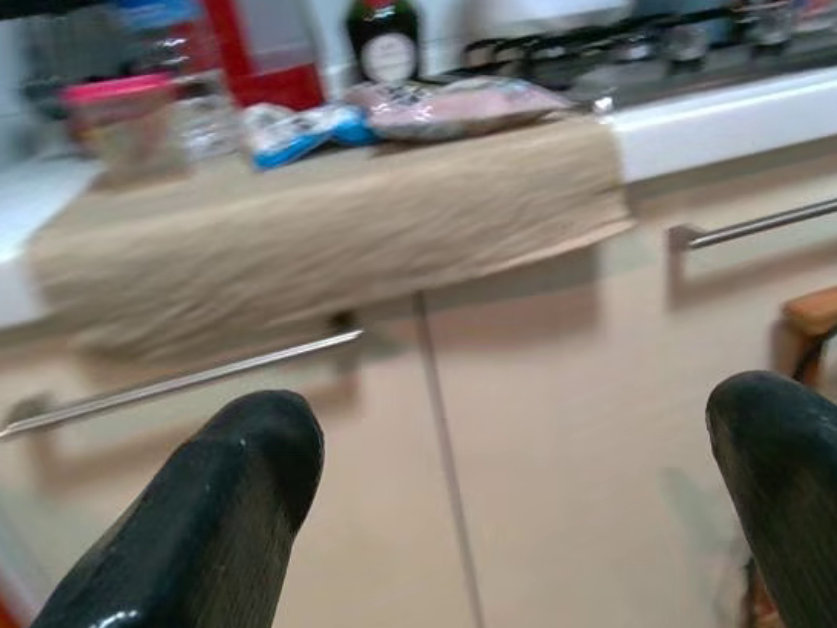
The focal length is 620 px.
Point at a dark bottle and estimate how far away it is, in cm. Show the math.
Location: (384, 19)
Edges: (348, 30), (419, 28)
Apparent size = sqrt((419 - 348)^2 + (30 - 28)^2) = 71 px
Physical size ≈ 8.1 cm
Depth = focal length * physical size / apparent size = 620 * 8.1 / 71 = 70.7 cm
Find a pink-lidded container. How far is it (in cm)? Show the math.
Location: (124, 121)
Edges: (116, 79), (135, 180)
Apparent size = sqrt((135 - 116)^2 + (180 - 79)^2) = 103 px
Physical size ≈ 6.2 cm
Depth = focal length * physical size / apparent size = 620 * 6.2 / 103 = 37.3 cm
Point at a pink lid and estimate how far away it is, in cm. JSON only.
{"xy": [97, 91], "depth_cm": 38.8}
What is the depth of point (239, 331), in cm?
35.2
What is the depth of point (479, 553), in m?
0.511
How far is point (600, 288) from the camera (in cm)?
43.1
